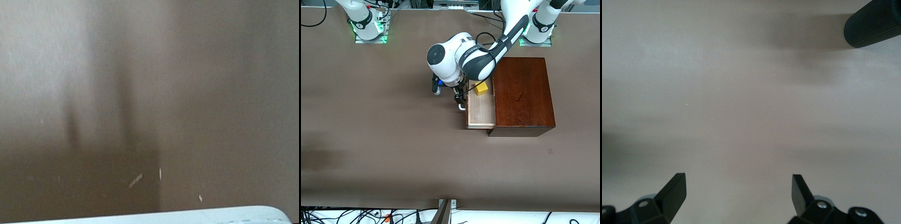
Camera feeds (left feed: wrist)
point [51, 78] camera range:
27 centimetres
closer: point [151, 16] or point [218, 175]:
point [151, 16]
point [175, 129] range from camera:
29 centimetres
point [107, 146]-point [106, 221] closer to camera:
point [106, 221]
